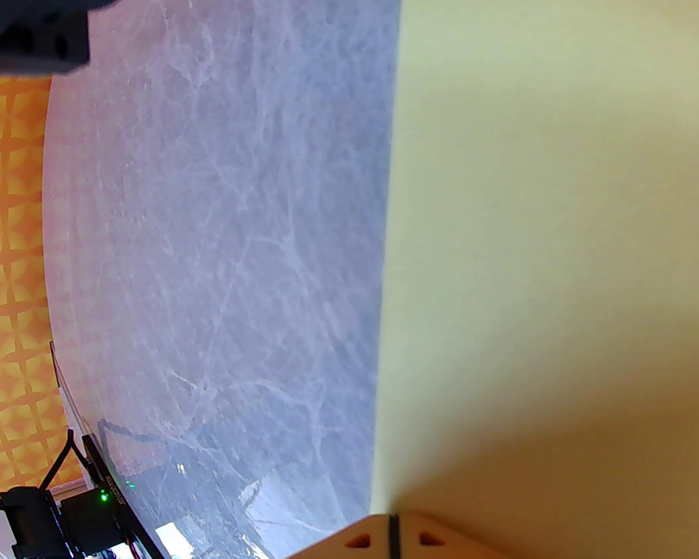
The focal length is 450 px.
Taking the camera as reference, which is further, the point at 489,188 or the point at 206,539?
the point at 206,539

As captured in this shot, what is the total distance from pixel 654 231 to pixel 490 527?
0.195 ft

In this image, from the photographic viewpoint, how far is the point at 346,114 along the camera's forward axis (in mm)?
82

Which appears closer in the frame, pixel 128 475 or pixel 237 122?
pixel 237 122

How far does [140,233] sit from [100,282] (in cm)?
8.9

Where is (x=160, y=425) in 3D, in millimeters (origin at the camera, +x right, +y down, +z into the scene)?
(-90, 67, 189)

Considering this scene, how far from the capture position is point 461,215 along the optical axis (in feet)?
0.224

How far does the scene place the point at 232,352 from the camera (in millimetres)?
125

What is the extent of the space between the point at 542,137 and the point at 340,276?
0.047m

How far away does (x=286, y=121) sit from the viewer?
9.5 centimetres

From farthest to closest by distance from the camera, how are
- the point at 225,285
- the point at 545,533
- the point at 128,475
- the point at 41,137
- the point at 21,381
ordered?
the point at 21,381 > the point at 41,137 > the point at 128,475 > the point at 225,285 > the point at 545,533

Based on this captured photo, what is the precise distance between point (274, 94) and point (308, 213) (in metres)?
0.030

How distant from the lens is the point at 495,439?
6.9 cm

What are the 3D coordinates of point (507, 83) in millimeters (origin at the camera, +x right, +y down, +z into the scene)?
(23, -29, 59)

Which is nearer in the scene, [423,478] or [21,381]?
[423,478]

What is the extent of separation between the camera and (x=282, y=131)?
0.096m

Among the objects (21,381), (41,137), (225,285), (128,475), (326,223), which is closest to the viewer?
(326,223)

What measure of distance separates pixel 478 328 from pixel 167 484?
211 millimetres

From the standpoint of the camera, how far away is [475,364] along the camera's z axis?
70 mm

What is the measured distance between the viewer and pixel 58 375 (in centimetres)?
54.4

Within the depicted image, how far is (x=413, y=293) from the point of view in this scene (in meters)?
0.077

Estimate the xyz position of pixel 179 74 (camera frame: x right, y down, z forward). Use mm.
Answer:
(-58, -69, 131)

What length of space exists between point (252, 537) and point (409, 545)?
0.324 feet
